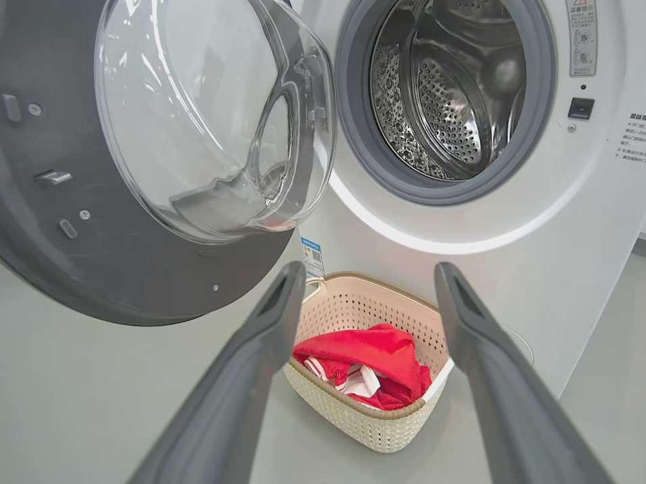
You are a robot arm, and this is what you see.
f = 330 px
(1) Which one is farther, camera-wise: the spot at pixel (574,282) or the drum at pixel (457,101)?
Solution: The drum at pixel (457,101)
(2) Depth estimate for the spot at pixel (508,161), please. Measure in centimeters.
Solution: 37.9 centimeters
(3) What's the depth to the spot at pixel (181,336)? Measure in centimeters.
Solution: 70.5 centimeters
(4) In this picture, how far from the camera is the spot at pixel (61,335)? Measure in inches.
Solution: 29.0 inches
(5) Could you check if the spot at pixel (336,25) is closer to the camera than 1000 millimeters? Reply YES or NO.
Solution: YES
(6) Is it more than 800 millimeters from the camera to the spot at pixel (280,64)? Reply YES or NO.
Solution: NO
